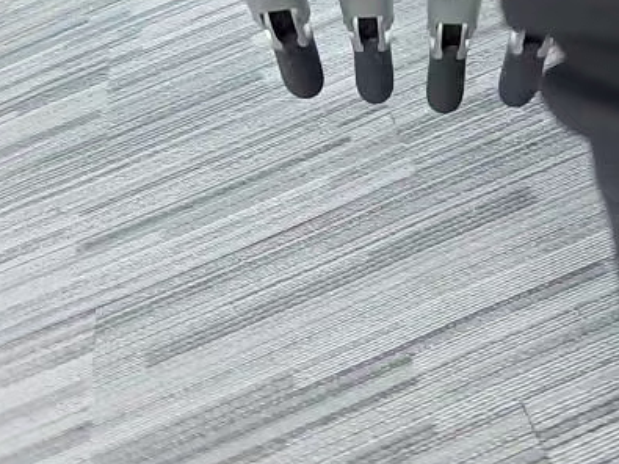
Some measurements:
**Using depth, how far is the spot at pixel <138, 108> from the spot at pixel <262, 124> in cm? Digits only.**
23

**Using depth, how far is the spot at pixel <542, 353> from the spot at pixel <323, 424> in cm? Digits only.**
21

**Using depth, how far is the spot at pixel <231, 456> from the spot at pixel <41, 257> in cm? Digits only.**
40

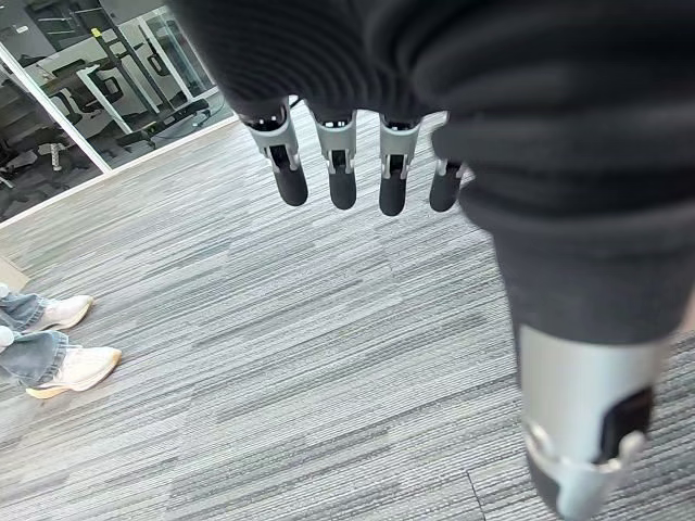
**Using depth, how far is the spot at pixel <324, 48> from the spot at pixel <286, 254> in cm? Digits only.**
81

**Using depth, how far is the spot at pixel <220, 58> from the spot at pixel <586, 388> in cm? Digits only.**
10

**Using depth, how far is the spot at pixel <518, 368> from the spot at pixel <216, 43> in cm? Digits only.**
9

